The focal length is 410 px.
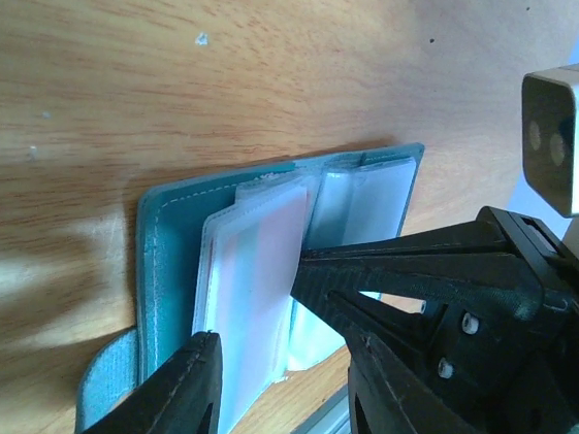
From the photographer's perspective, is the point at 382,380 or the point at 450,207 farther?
the point at 450,207

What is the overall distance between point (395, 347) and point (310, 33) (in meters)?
0.115

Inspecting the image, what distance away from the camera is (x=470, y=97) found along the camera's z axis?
271 millimetres

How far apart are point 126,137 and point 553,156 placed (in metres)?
0.125

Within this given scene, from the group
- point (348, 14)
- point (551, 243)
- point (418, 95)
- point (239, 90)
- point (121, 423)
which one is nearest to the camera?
point (121, 423)

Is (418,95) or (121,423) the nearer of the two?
(121,423)

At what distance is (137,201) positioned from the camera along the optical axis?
9.5cm

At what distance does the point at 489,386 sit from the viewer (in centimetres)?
13.4

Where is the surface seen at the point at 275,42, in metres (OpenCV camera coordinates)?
(-0.004, -0.048, 0.110)

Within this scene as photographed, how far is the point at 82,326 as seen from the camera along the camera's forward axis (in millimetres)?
96

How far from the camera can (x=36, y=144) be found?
0.073 m

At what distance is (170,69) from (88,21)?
20 mm

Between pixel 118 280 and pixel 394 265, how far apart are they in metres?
0.088

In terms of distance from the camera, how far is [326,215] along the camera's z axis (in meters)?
0.160

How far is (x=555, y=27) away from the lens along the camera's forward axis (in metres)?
0.408

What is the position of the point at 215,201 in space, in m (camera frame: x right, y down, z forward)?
(-0.020, -0.004, 0.110)

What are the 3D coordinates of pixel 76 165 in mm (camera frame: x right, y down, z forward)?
(-43, -10, 80)

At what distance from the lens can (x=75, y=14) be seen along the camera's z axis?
70 millimetres

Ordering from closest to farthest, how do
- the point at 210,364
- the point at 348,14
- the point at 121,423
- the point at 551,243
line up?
the point at 121,423, the point at 210,364, the point at 348,14, the point at 551,243

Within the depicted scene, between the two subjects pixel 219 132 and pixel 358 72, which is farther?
pixel 358 72

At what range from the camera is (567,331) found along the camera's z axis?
119 millimetres

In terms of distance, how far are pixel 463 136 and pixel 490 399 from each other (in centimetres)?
20.6

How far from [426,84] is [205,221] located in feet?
0.501
